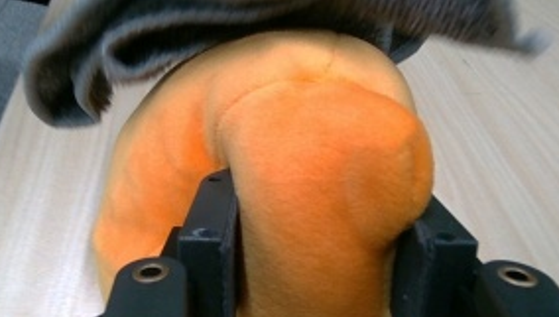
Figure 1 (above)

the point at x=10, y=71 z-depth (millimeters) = 1270
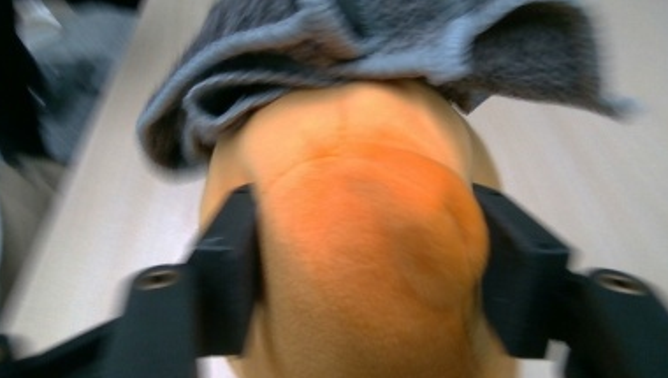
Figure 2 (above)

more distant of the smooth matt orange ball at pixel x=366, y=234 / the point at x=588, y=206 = point at x=588, y=206
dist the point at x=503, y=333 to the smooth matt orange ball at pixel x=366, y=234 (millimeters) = 33
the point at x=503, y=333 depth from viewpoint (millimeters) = 74
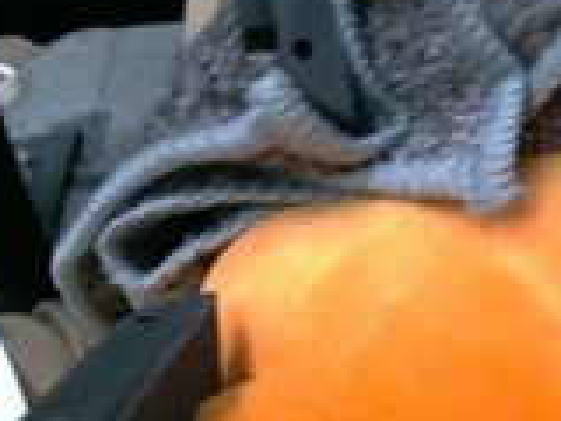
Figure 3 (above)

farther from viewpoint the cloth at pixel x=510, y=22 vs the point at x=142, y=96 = point at x=142, y=96
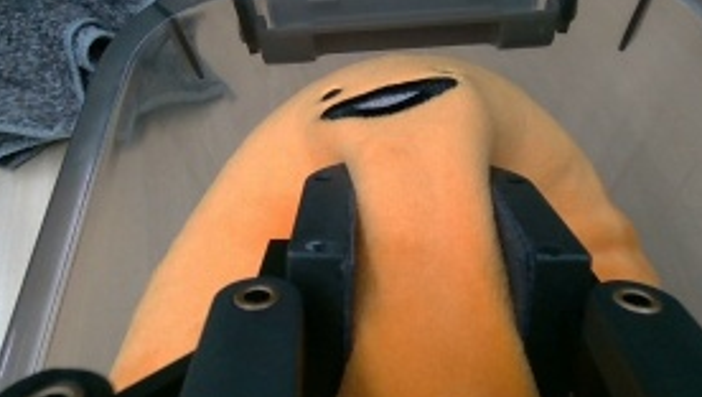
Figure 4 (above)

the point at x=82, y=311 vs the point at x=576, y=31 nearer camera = point at x=82, y=311
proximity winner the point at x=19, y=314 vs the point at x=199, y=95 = point at x=19, y=314
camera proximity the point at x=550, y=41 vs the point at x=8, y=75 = point at x=550, y=41
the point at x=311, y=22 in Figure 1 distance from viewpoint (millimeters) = 123
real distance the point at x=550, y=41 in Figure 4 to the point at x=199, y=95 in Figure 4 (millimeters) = 110
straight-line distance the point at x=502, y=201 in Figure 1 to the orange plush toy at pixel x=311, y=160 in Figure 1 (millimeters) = 226
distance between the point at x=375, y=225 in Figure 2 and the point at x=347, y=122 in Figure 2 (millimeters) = 24
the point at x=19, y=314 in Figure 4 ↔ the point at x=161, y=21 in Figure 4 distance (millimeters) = 82
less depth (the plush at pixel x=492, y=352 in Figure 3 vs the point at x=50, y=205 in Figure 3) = plush at pixel x=492, y=352 in Figure 3
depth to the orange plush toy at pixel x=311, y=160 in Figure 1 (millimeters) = 80
